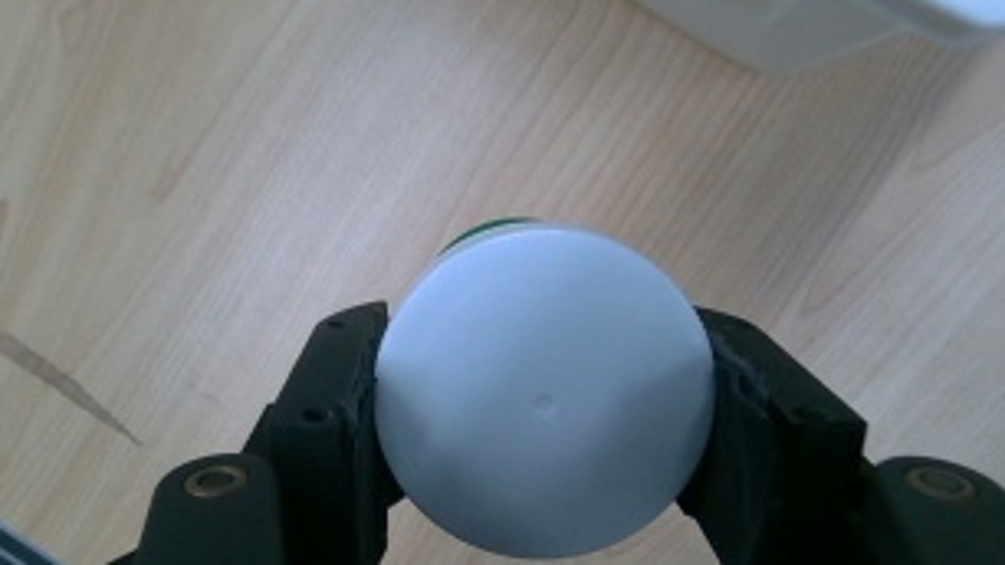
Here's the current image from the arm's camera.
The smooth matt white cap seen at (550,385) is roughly 4.2 cm across.
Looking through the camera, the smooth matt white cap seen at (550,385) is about 9.0 cm away.
